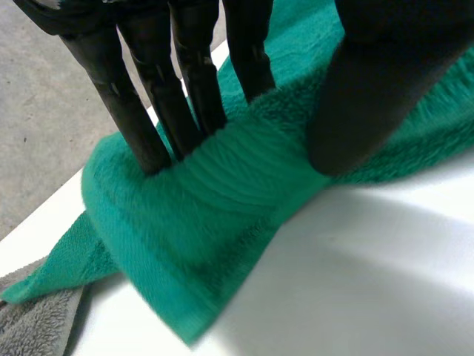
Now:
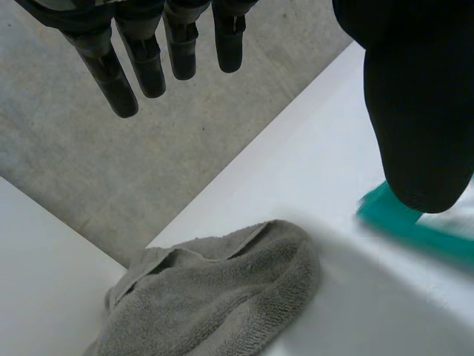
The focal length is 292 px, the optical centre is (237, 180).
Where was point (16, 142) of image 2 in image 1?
out of view
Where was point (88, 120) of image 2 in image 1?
out of view
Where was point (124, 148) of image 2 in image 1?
out of view
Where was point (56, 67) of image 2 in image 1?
out of view
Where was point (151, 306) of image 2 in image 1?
out of view
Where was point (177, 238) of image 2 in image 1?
out of view
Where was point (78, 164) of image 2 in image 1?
out of view
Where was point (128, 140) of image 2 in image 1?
out of view
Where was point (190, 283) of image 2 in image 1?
out of view
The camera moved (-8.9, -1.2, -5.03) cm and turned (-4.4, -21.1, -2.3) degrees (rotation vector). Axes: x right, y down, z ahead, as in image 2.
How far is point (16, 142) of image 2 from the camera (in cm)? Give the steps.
In image 1: out of view, so can't triangulate
Depth by eye ≈ 57.6 cm
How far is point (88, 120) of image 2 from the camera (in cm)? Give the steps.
In image 1: out of view, so can't triangulate
Depth by eye ≈ 59.9 cm
